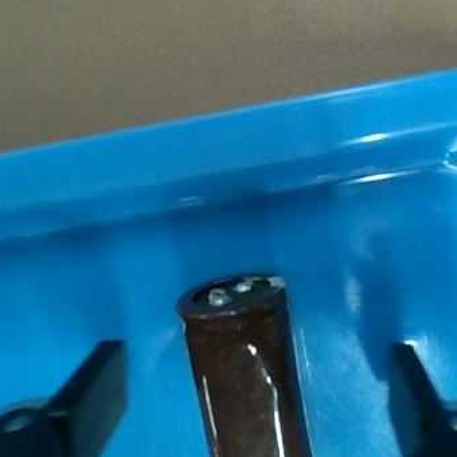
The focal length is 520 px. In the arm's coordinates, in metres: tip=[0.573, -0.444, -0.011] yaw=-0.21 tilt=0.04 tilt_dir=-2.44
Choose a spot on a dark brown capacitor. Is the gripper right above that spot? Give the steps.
Dark brown capacitor: pixel (247, 390)
Spot straight below the gripper: (256, 377)
Error right in the image ≈ 0.000 m
Error up in the image ≈ 0.014 m (measured in the arm's xy plane; from this camera angle, the point appears below the landing spot)
Image right, in the arm's axes = (cos(yaw), sin(yaw)) = (cos(-0.21), sin(-0.21)) = (0.978, -0.208)
Image up, in the arm's axes = (-sin(yaw), cos(yaw)) = (0.208, 0.978)
Move = error right · image right + error up · image up = 0.000 · (0.978, -0.208) + 0.014 · (0.208, 0.978) = (0.003, 0.014) m
New position = tip + move = (0.573, -0.444) + (0.003, 0.014) = (0.576, -0.430) m
Length of the move = √(0.003² + 0.014²) = 0.014 m
Lined up (within 0.02 m)? 0.014 < 0.02, so yes
